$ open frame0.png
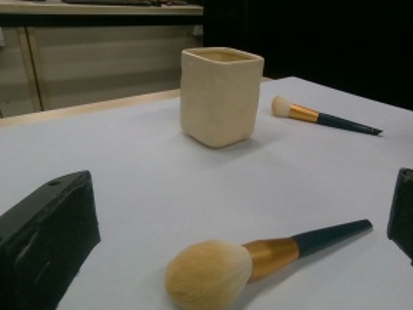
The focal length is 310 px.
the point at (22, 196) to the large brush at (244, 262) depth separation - 9.1 cm.
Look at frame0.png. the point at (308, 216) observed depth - 28.6 cm.
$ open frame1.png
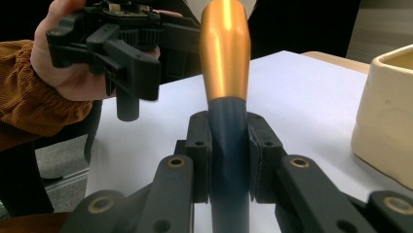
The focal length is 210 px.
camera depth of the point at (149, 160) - 28.2 cm.
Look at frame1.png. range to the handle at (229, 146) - 7.4 cm.
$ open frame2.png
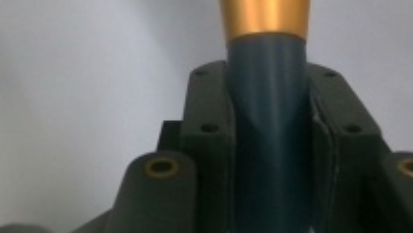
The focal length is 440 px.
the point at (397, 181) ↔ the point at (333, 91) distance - 2.2 cm.
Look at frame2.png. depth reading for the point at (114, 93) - 18.6 cm.
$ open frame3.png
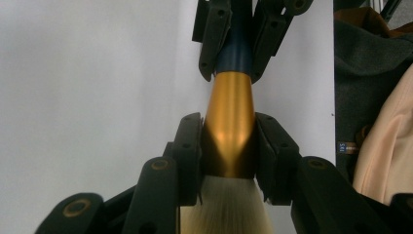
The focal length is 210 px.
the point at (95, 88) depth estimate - 14.6 cm.
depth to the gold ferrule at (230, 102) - 7.8 cm.
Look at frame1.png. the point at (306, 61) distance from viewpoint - 49.7 cm.
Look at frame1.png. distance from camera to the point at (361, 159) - 23.2 cm.
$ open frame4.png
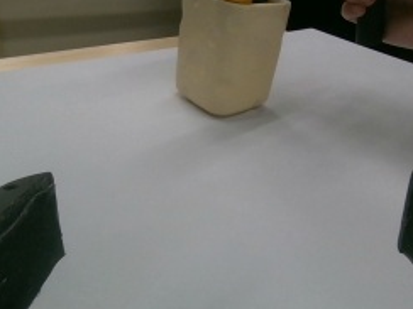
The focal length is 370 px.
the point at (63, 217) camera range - 22.9 cm.
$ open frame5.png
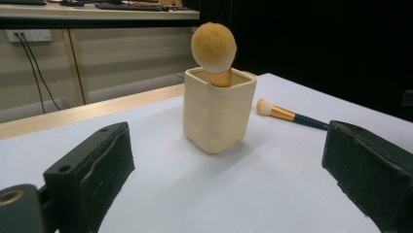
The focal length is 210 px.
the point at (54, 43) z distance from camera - 114.8 cm.
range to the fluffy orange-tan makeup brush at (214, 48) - 20.4 cm.
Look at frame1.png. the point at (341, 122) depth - 28.9 cm.
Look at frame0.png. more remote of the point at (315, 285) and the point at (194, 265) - The point at (315, 285).
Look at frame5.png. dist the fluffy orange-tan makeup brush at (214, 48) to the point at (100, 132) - 15.2 cm.
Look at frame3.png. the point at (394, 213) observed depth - 5.6 cm.
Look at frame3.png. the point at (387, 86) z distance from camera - 24.1 cm.
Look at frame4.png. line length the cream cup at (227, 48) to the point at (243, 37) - 1.5 cm.
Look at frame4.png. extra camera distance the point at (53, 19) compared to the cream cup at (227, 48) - 114.1 cm.
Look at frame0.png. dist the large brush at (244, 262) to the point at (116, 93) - 163.9 cm.
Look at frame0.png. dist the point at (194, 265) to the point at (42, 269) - 12.6 cm.
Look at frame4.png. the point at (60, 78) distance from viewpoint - 39.8 cm.
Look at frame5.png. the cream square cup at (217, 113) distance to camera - 27.0 cm.
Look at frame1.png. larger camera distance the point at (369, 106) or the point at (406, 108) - The point at (369, 106).
